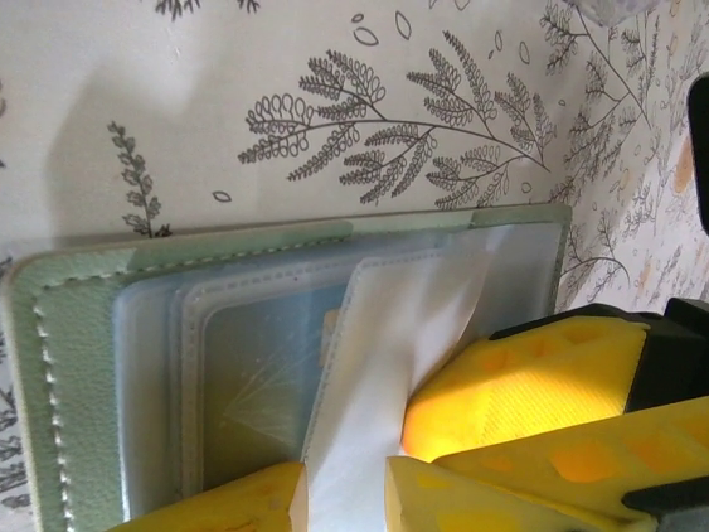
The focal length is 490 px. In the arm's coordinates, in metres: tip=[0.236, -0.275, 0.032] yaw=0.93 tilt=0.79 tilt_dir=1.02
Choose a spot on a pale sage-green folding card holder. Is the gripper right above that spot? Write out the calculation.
Pale sage-green folding card holder: pixel (58, 296)
Where the gripper would land: (307, 456)
Error right in the picture ~ -0.036 m
Error up in the picture ~ 0.045 m
Picture right, in the arm's axes = (cos(yaw), sin(yaw)) = (cos(0.93), sin(0.93)) = (0.598, 0.802)
Picture up, in the arm's axes = (-sin(yaw), cos(yaw)) = (-0.802, 0.598)
Move = error right * picture right + error up * picture up = -0.036 * (0.598, 0.802) + 0.045 * (-0.802, 0.598) = (-0.058, -0.002) m
Goal = tip + move = (0.236, -0.275) + (-0.058, -0.002) = (0.178, -0.277) m
Length of the move = sqrt((-0.058)**2 + (-0.002)**2) = 0.058 m
Lined up (within 0.02 m)? 0.058 >= 0.02, so no
